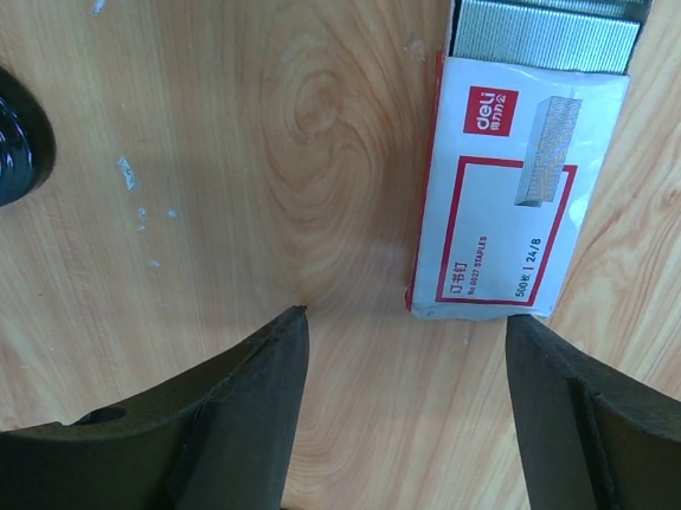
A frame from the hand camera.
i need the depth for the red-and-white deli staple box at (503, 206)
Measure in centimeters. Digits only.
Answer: 11.5
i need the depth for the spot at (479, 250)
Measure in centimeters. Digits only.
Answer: 12.3
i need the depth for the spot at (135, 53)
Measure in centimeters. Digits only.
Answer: 11.5
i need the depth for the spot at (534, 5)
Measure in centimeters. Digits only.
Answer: 9.1
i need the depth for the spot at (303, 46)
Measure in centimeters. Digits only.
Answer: 11.1
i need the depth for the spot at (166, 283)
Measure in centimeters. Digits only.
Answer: 15.2
